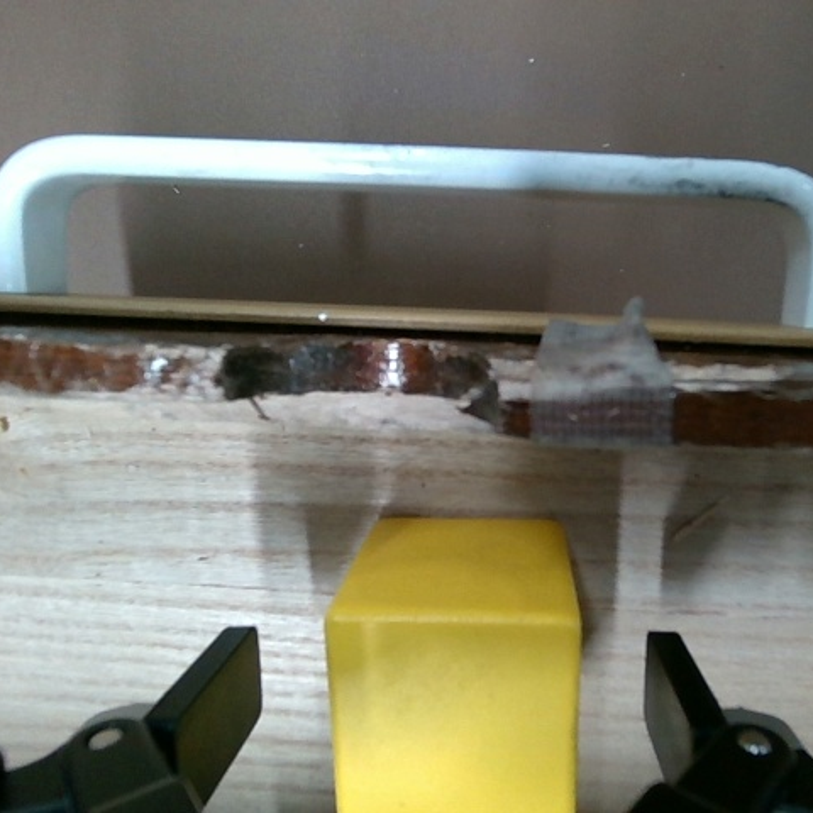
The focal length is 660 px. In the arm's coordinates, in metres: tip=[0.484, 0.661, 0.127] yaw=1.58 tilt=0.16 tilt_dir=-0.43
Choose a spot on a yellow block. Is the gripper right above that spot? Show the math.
Yellow block: at (454, 659)
Going straight down, the gripper lands at: (458, 647)
Error right in the image ≈ 0.004 m
Error up in the image ≈ 0.021 m
Image right, in the arm's axes = (cos(yaw), sin(yaw)) = (cos(1.58), sin(1.58)) = (-0.009, 1.000)
Image up, in the arm's axes = (-sin(yaw), cos(yaw)) = (-1.000, -0.009)
Move = error right * image right + error up * image up = 0.004 * (-0.009, 1.000) + 0.021 * (-1.000, -0.009) = (-0.021, 0.004) m
New position = tip + move = (0.484, 0.661) + (-0.021, 0.004) = (0.463, 0.665) m
Length of the move = sqrt((-0.021)^2 + 0.004^2) = 0.021 m
Lined up (within 0.02 m)? 0.021 >= 0.02, so no
